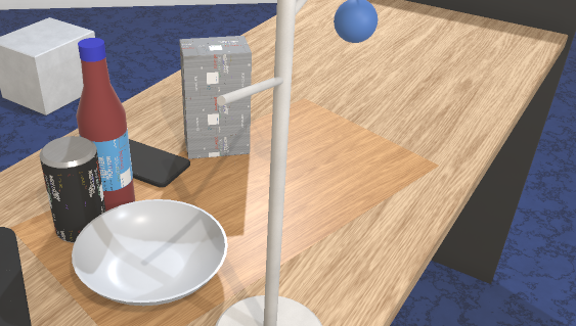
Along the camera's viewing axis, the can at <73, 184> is 71cm out.
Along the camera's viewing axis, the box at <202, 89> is 88cm out.
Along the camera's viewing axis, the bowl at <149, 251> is 75cm out.
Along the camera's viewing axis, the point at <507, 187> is 165cm out.
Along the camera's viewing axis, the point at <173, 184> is 88cm out.
